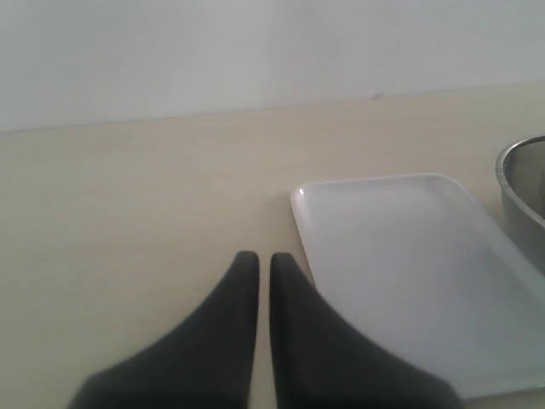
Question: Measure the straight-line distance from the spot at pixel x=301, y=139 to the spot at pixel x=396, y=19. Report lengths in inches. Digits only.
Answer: 10.2

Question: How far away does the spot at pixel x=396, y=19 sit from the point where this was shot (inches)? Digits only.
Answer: 26.7

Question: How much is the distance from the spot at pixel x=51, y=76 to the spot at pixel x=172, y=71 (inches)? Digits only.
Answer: 6.8

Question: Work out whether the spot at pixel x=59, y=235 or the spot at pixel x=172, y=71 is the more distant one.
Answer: spot at pixel x=172, y=71

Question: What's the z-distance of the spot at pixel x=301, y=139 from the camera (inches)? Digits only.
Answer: 24.4

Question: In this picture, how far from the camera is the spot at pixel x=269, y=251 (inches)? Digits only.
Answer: 16.1

